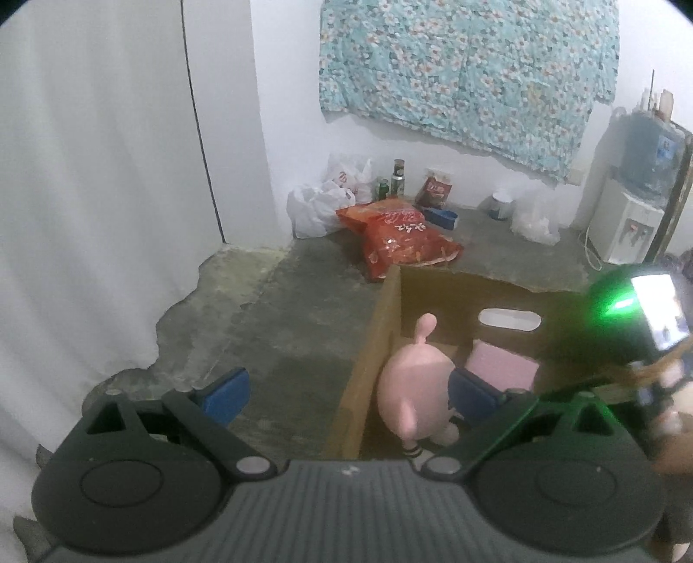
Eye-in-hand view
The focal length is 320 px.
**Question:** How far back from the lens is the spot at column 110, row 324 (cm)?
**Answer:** ~75.8 centimeters

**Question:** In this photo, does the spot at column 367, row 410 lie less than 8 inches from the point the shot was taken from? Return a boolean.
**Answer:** false

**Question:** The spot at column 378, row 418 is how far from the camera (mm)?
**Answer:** ~302 millimeters

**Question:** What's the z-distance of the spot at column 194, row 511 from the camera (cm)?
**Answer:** ~4.3 centimeters

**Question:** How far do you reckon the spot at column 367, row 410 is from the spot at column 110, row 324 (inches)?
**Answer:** ~33.9 inches

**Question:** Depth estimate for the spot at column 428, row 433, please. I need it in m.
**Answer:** ~0.256 meters

